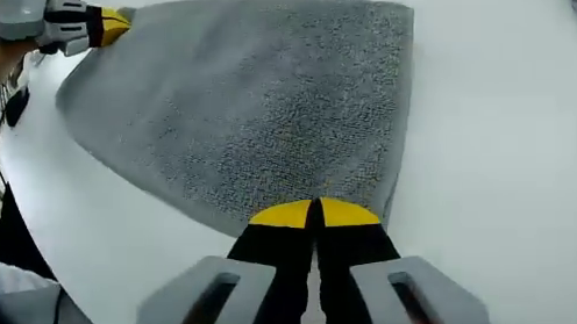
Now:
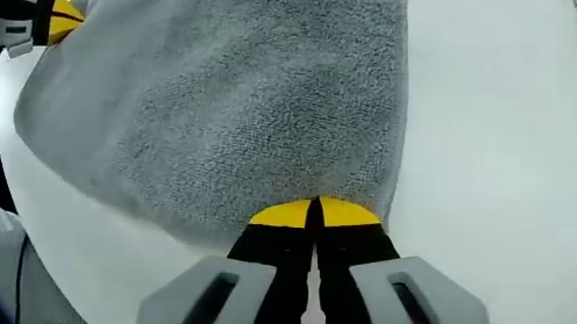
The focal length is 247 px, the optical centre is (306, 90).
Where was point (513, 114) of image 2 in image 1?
[488, 47]
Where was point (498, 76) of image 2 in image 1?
[462, 22]
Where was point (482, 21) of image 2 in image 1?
out of view
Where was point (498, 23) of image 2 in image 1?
out of view
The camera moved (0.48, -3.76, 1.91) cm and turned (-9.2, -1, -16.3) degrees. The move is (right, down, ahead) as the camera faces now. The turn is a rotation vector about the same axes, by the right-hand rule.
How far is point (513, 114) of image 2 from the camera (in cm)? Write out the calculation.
Match in image 1: (488, 47)
Lens distortion: too large to triangulate
Depth by eye ≈ 14.6 cm
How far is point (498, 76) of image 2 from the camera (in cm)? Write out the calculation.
Match in image 1: (462, 22)
Lens distortion: too large to triangulate
Depth by eye ≈ 16.2 cm
